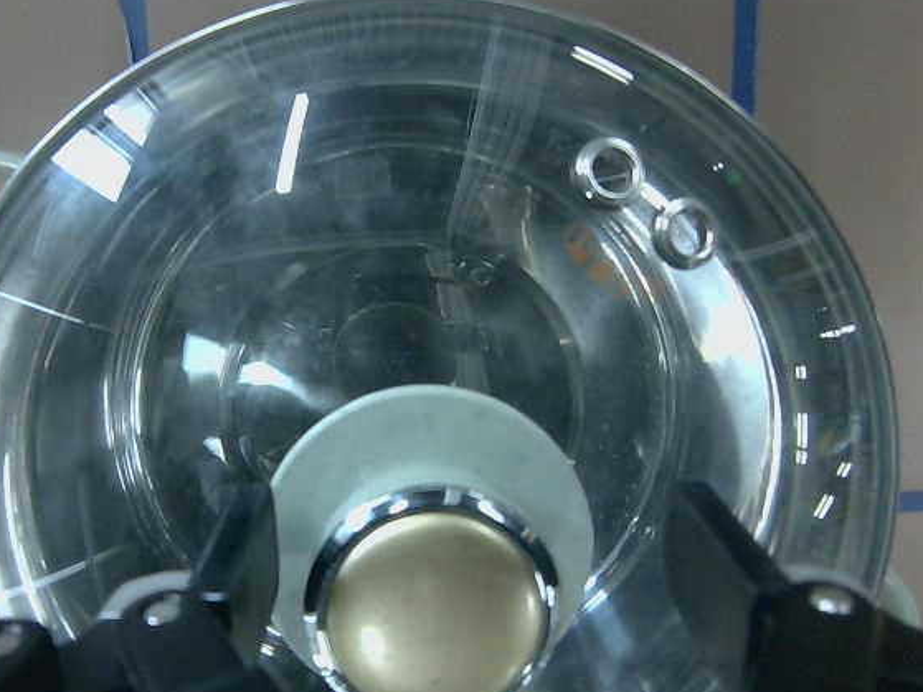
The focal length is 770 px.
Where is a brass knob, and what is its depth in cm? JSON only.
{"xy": [435, 600], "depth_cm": 12.9}
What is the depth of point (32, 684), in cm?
9.5
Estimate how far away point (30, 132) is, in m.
0.303
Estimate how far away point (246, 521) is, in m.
0.133
